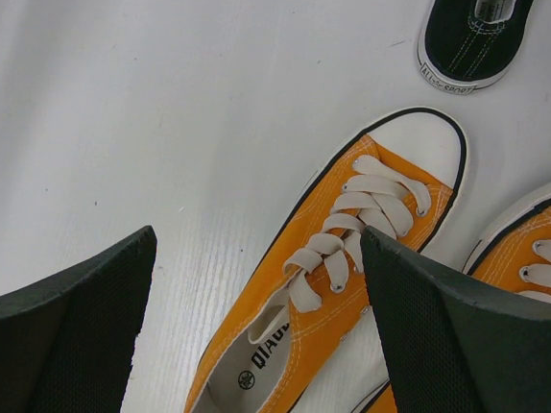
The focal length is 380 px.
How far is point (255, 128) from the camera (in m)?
0.304
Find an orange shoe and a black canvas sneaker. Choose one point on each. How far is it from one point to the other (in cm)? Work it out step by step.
Orange shoe: at (394, 180), depth ≈ 22.3 cm
Black canvas sneaker: at (470, 37), depth ≈ 21.6 cm
Difference in the image plane ≈ 9.3 cm
Depth difference = 22.3 − 21.6 = 0.7 cm
Total distance = √(difference in the image plane² + depth difference²) = √(9.3² + 0.7²) = 9.3 cm
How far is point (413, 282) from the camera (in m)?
0.099
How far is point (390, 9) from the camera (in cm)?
30.2
